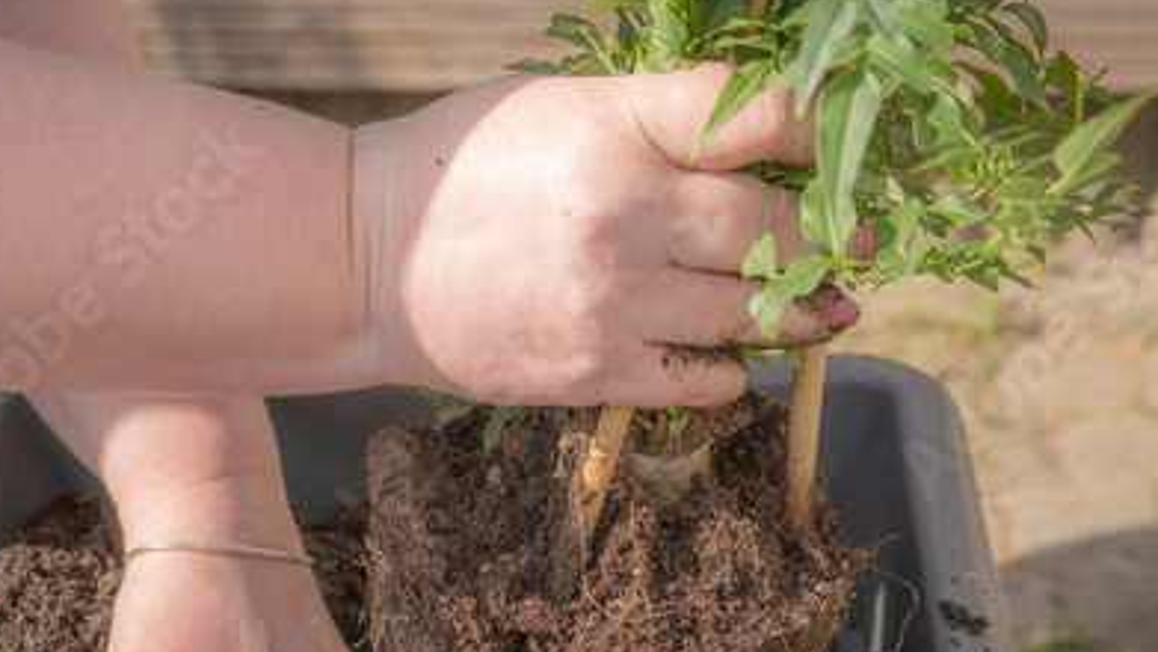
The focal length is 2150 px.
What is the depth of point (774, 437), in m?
0.624
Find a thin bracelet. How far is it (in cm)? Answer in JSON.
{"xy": [226, 549], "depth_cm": 67.3}
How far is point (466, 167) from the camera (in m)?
0.524
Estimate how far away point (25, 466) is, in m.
0.745
